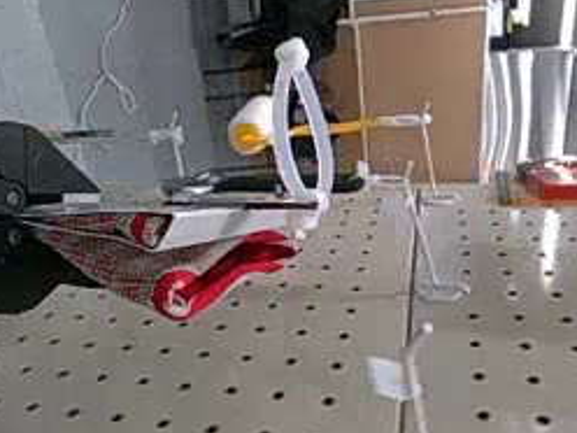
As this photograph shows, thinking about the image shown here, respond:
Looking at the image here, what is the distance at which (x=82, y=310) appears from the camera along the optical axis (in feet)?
1.292

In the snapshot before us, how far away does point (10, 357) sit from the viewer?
1.149 feet

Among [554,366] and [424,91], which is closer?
[554,366]

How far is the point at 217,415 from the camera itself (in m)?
0.279

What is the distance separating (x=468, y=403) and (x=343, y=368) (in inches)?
2.87

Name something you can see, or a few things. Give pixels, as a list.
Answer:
- red gloves (203, 271)

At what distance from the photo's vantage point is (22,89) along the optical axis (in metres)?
1.838

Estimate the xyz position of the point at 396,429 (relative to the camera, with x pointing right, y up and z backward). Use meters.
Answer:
(0.055, -0.109, -0.256)

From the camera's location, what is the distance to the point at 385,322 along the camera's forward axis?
1.109ft

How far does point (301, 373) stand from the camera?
30.2 cm

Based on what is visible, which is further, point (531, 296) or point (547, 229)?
point (547, 229)

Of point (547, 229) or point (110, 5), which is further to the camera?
point (110, 5)

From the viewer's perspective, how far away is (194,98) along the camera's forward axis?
9.990 feet

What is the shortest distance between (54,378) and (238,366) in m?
0.119

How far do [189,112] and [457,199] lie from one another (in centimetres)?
265.2

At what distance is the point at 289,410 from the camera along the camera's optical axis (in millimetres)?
276

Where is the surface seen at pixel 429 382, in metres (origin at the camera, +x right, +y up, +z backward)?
(0.080, -0.094, -0.283)

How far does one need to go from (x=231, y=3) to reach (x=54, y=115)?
199.0cm
